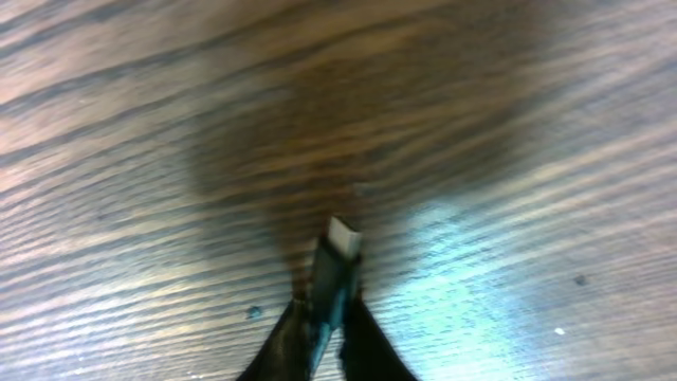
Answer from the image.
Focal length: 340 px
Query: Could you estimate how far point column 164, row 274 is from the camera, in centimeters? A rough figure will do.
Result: 10 cm.
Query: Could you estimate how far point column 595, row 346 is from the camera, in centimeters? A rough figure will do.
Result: 10 cm.
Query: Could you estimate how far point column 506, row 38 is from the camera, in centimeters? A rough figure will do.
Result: 6 cm.
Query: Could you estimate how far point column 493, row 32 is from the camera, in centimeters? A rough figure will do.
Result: 6 cm.
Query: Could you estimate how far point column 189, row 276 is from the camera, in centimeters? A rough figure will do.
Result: 10 cm.
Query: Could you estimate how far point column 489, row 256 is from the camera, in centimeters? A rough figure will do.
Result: 8 cm.
